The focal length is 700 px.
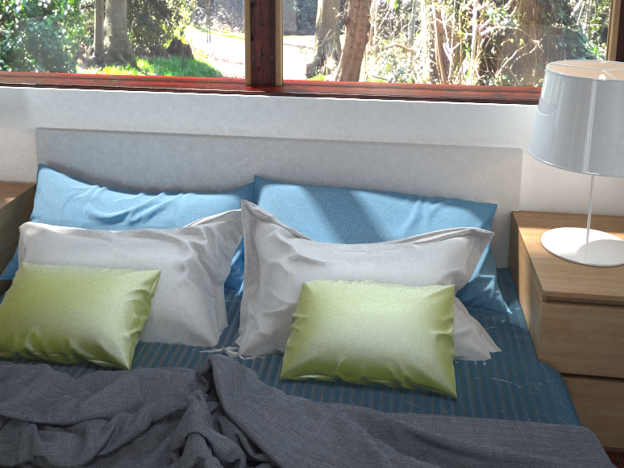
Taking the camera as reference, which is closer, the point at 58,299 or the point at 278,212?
the point at 58,299

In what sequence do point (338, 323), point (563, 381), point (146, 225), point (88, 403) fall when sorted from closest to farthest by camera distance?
1. point (88, 403)
2. point (338, 323)
3. point (563, 381)
4. point (146, 225)

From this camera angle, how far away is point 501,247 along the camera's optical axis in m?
2.70

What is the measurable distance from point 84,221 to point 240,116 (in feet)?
2.23

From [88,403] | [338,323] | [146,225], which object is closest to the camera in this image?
[88,403]

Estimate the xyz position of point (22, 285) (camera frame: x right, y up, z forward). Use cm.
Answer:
(-87, -15, 218)

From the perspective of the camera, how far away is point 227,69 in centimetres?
273

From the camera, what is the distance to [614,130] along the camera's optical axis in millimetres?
2017

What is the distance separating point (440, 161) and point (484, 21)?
1.80 ft

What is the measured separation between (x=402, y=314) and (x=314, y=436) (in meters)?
0.49

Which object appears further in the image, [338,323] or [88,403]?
[338,323]

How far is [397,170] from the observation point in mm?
2625

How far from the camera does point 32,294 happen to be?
214 cm

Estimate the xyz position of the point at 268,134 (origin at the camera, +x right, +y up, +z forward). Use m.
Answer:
(-0.16, 0.38, 2.67)

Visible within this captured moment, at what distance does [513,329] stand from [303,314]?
0.70 meters

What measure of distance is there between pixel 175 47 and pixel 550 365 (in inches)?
68.4

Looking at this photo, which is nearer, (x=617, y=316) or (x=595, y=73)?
(x=617, y=316)

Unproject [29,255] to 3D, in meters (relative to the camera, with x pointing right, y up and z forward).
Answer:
(-0.93, -0.07, 2.37)

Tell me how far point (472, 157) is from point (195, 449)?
150 centimetres

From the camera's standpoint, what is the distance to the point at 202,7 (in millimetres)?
2637

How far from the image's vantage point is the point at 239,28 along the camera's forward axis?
2.65 meters

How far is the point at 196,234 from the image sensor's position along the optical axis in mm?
2357

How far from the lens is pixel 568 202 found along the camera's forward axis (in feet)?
8.64
